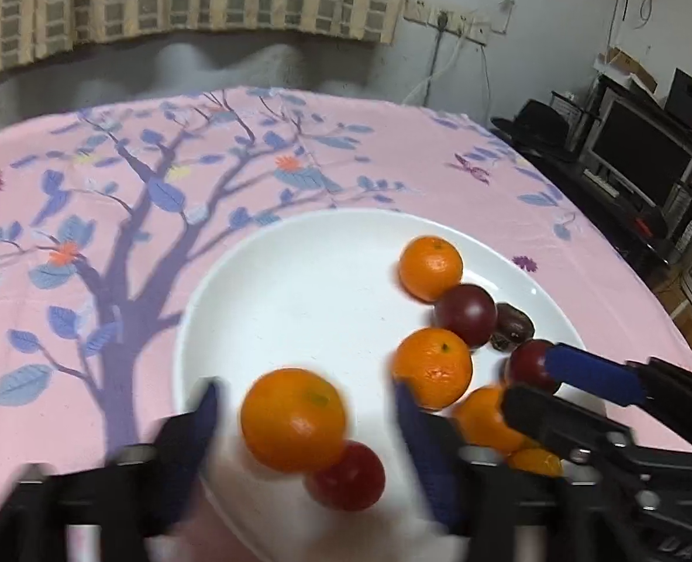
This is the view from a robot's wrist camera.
Q: Can you tell how far the spot at x=451, y=549 is from the camera? I need it in cm. Answer in a sentence.
A: From the viewpoint of this photo, the spot at x=451, y=549 is 13.1 cm away.
Q: is the camera less than 5 cm away from the spot at x=199, y=555
Return a boolean.
A: false
Q: The spot at x=574, y=131 is how far from the camera? I need it in cm. Answer in a sentence.
A: The range from the camera to the spot at x=574, y=131 is 121.2 cm.
